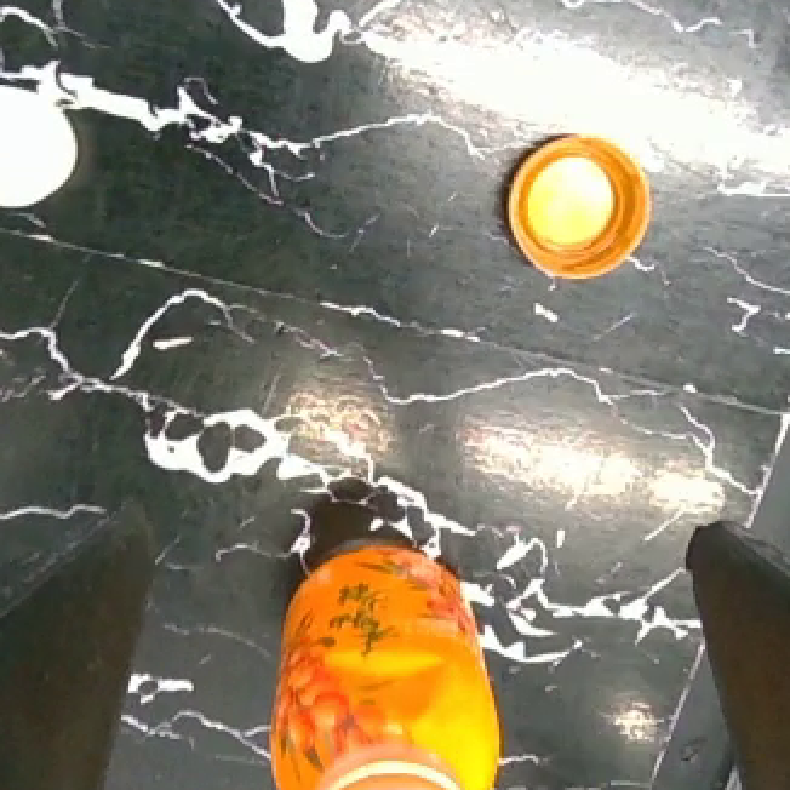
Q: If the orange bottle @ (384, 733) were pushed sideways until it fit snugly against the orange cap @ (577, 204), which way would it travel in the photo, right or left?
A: Right.
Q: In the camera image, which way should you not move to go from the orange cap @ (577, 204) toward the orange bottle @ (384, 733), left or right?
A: Right.
